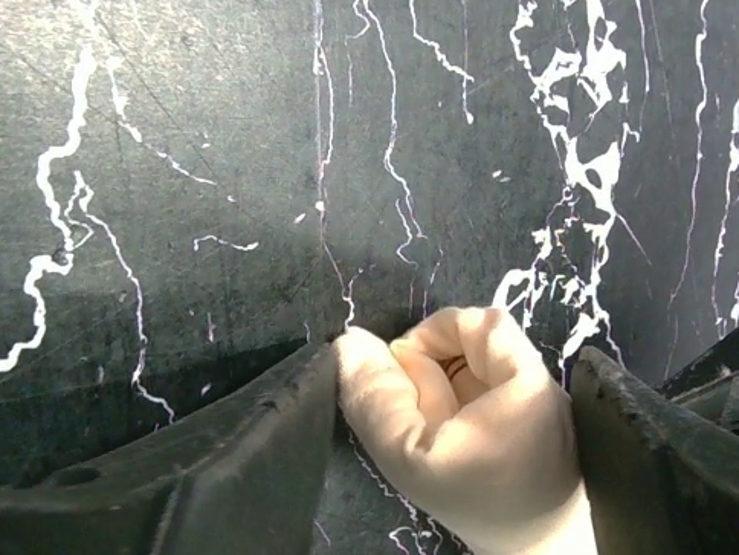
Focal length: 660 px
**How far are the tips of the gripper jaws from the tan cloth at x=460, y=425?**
Roughly 20 millimeters.

